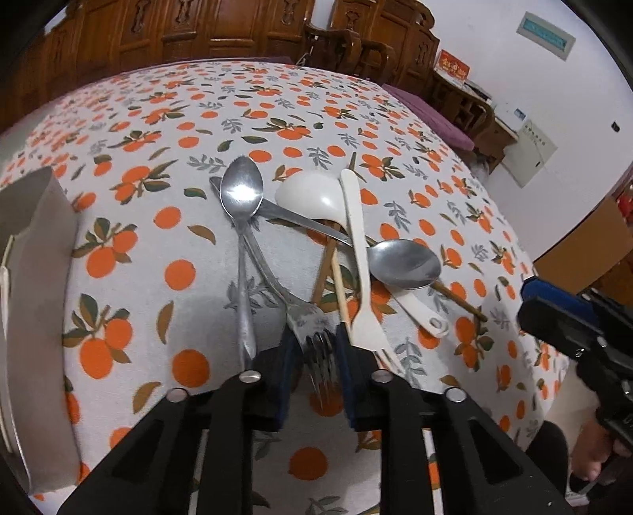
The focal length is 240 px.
Which one is closer up, pixel x=450, y=166 or pixel x=497, y=418? -> Measured from the camera, the closer of pixel x=450, y=166 and pixel x=497, y=418 is pixel x=497, y=418.
Checking: how far is pixel x=239, y=179 from my camera right now, in centimeters? -> The camera depth at pixel x=239, y=179 is 15.2 cm.
How far off is pixel x=363, y=116 from pixel x=340, y=300, in centimeters? -> Pixel x=363, y=116 lies at a distance from pixel x=340, y=300 of about 33.2 cm.
Could you estimate how far pixel x=340, y=300 is from the camera, in centimeters? -> In camera coordinates, pixel x=340, y=300 has a depth of 15.4 cm.
